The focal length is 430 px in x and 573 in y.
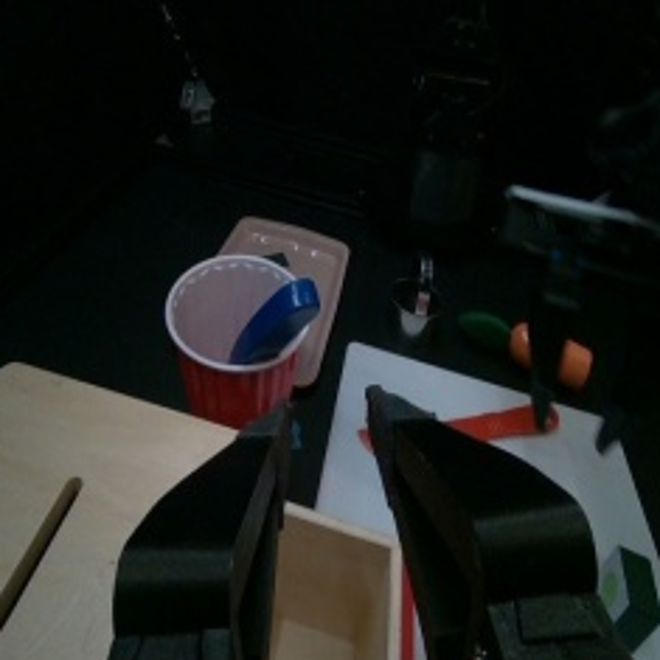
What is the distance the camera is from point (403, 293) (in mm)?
432

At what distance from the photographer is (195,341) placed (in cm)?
30.1

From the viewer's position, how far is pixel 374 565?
0.21 meters

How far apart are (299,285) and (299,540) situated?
3.79 inches

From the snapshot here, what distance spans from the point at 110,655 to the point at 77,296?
0.41 metres

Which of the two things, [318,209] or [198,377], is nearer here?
[198,377]

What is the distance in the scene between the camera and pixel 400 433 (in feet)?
0.36

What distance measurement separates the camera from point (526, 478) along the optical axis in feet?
0.27

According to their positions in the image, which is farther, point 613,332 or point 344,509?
point 613,332

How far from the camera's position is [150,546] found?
7.2 centimetres

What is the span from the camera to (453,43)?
0.47 m

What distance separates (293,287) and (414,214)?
35.5cm

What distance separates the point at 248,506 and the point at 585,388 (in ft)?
1.40

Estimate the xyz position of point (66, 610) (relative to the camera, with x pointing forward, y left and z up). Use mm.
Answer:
(156, 99, -79)

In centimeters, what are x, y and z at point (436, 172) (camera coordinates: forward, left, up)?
(52.0, -12.6, 14.0)

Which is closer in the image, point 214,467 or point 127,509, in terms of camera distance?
point 214,467

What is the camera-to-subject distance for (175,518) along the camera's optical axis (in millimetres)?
78

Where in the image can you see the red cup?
(234, 394)
